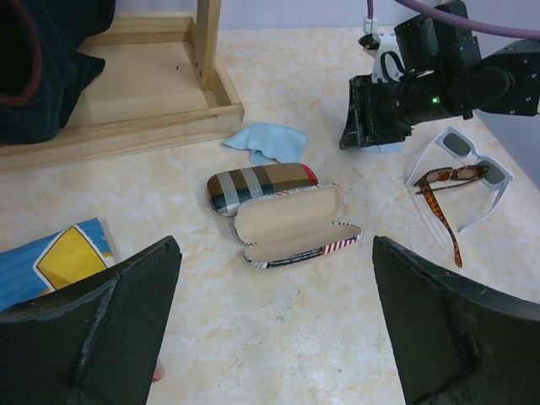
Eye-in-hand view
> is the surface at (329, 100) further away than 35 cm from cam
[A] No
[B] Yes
[B]
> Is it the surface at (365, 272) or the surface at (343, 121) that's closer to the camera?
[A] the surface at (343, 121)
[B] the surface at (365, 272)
[B]
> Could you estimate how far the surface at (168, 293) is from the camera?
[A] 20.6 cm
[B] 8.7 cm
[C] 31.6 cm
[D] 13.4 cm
[D]
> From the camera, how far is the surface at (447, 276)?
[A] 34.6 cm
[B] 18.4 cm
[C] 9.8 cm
[C]
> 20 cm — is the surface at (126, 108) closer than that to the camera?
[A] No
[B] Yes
[A]
